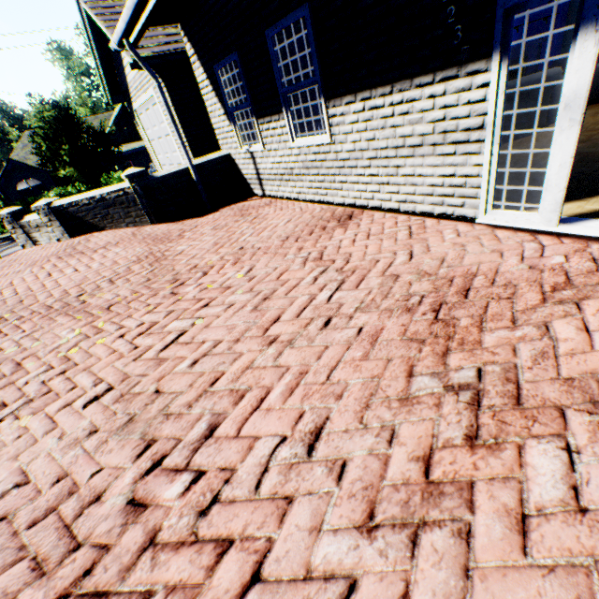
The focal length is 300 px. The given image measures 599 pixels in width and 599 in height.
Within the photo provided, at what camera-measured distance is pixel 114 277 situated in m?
4.54

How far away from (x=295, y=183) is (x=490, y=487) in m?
5.55

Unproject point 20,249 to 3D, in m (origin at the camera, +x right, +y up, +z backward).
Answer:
(-16.02, 2.87, -17.17)

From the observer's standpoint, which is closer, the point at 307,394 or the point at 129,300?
the point at 307,394

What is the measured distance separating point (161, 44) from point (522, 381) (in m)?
10.9

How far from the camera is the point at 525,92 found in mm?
5293

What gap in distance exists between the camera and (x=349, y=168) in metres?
4.58

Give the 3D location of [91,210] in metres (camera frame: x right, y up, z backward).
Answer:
(-4.65, 2.00, -6.69)

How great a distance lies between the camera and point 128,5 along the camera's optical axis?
4.40m

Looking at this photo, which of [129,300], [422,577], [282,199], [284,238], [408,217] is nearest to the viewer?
[422,577]

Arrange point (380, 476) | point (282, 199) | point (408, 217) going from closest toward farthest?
point (380, 476)
point (408, 217)
point (282, 199)

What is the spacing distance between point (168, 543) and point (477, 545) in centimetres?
139

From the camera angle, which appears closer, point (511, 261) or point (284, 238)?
point (511, 261)

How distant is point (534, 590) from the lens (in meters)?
1.08

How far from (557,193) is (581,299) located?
115 centimetres

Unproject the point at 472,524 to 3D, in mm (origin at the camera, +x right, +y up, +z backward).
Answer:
(732, -954, -1270)

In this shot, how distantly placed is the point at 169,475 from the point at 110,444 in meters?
0.59

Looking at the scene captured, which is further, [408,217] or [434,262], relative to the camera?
[408,217]

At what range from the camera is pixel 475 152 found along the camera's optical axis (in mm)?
3125

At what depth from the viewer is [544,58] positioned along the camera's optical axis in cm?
897

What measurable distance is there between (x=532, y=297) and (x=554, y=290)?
0.62 ft

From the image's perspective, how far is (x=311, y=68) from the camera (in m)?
4.54

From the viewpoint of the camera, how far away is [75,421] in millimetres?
2246
